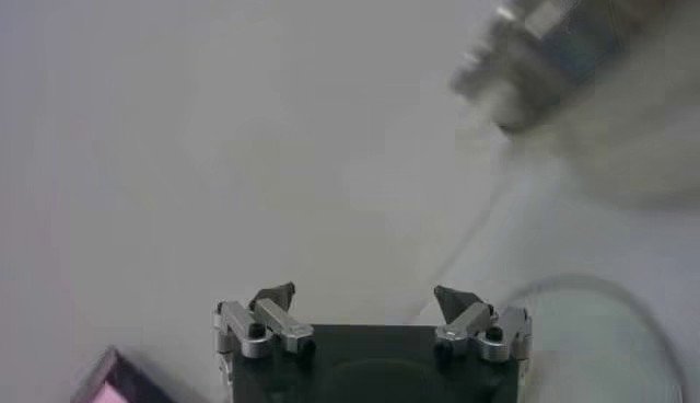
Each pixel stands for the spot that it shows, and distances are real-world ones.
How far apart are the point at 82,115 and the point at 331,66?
495 millimetres

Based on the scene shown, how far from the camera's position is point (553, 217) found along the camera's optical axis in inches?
18.89

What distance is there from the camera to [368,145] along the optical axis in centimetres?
67.5

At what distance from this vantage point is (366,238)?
686 millimetres

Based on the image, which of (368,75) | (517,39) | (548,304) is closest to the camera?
(517,39)

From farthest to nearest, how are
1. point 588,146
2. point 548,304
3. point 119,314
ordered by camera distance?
point 119,314 → point 548,304 → point 588,146

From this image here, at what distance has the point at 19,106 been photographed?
0.700m

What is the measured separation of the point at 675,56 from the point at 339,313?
602 mm

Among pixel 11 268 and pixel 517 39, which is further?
pixel 11 268

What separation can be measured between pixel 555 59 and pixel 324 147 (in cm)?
46.0

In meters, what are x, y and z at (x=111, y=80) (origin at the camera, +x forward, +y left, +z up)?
(0.689, 0.461, 0.244)

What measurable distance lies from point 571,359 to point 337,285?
1.408 ft

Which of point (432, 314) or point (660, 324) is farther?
point (432, 314)

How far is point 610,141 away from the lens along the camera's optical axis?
0.296 meters

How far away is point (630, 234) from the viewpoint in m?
0.354

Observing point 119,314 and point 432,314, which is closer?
point 432,314

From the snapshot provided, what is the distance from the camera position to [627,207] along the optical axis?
14.83 inches

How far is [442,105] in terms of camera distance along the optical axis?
2.184 ft

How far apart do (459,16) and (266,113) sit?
0.399 m

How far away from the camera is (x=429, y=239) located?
68.0cm

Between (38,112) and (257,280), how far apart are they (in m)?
0.540

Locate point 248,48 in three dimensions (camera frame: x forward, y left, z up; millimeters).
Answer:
(674, 190, 297)

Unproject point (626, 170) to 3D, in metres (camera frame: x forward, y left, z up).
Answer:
(0.310, -0.240, 0.032)
